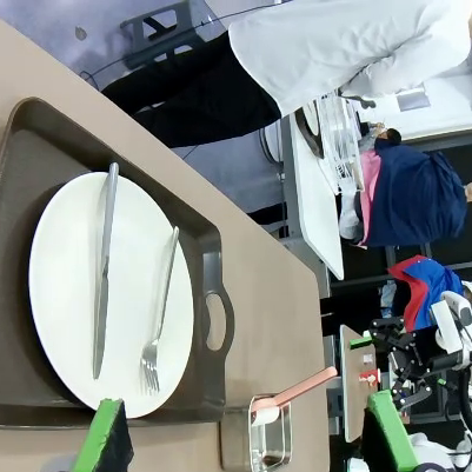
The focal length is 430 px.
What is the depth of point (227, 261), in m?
0.724
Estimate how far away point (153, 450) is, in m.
0.467
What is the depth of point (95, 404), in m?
0.370
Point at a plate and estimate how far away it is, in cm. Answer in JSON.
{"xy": [66, 296], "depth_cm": 36.7}
